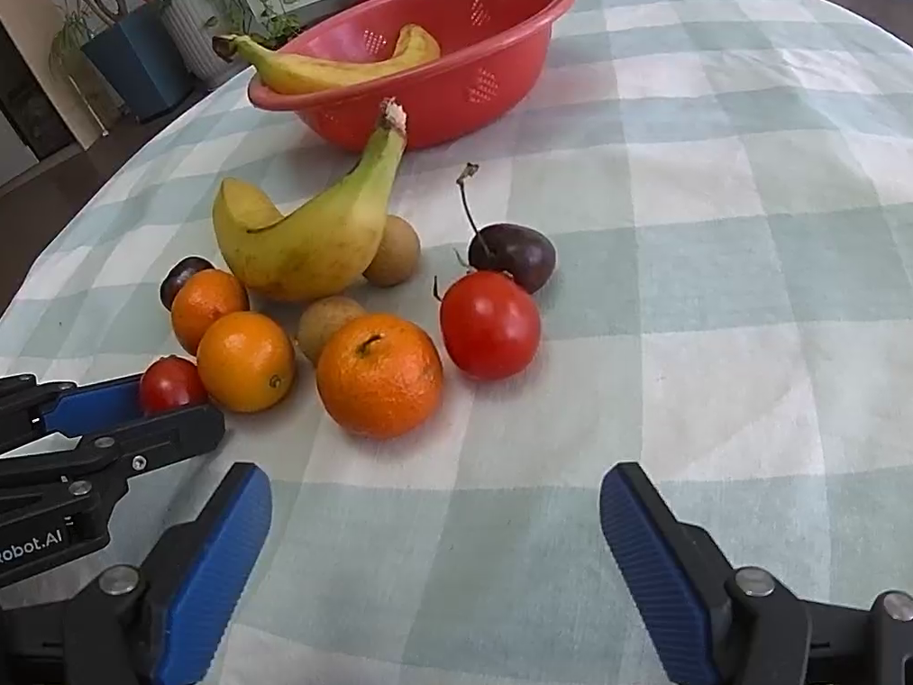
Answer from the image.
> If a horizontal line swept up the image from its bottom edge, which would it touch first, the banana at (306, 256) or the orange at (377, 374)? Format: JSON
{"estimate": "the orange"}
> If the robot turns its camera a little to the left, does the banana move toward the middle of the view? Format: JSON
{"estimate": "yes"}
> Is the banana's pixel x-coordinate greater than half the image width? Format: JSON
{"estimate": "no"}
